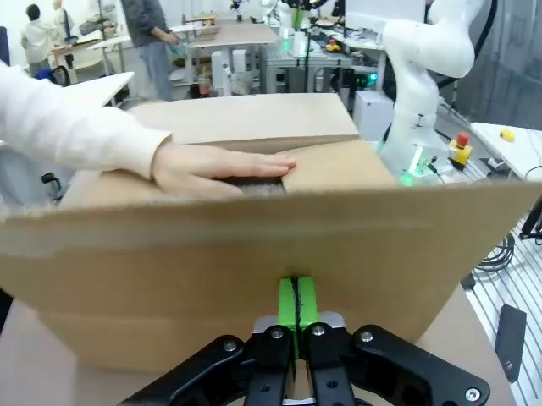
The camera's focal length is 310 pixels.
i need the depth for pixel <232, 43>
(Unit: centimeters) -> 169.9
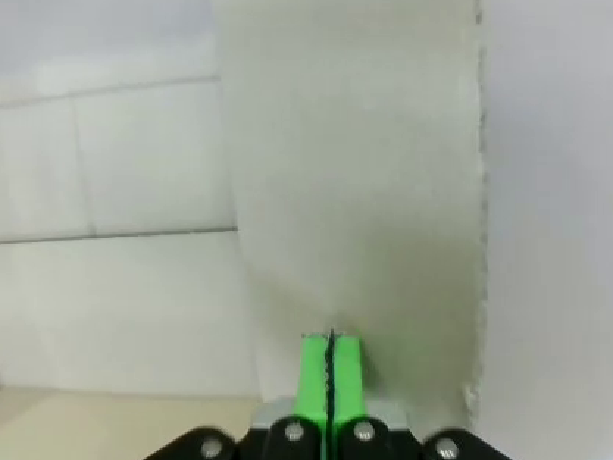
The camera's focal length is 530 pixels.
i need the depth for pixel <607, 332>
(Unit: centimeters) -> 32.2
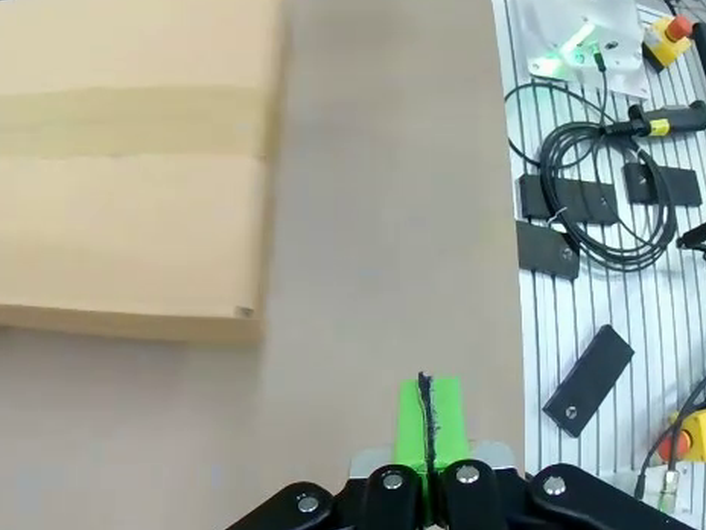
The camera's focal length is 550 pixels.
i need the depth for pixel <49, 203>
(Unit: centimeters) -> 30.7
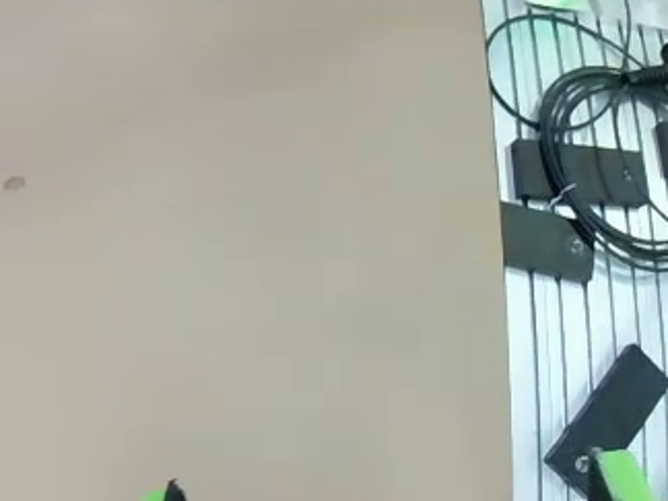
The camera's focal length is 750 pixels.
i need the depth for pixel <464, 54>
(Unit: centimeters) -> 58.6
